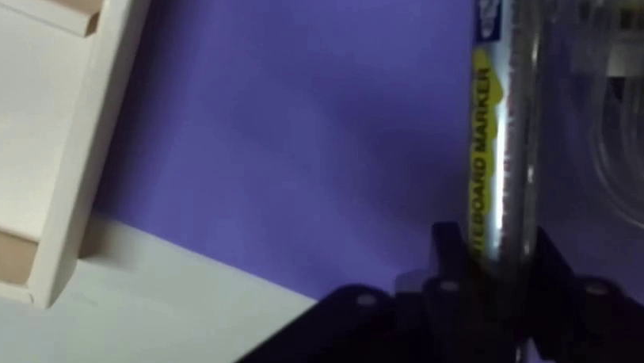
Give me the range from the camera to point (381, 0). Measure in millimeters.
179 mm
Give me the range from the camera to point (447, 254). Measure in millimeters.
145 mm
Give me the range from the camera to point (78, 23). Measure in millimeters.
163 mm
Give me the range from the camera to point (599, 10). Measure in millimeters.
154 mm
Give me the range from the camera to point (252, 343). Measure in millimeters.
234 mm
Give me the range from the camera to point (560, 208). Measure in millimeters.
207 mm
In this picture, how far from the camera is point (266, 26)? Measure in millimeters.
182 mm
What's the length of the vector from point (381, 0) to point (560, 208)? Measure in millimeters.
100 mm
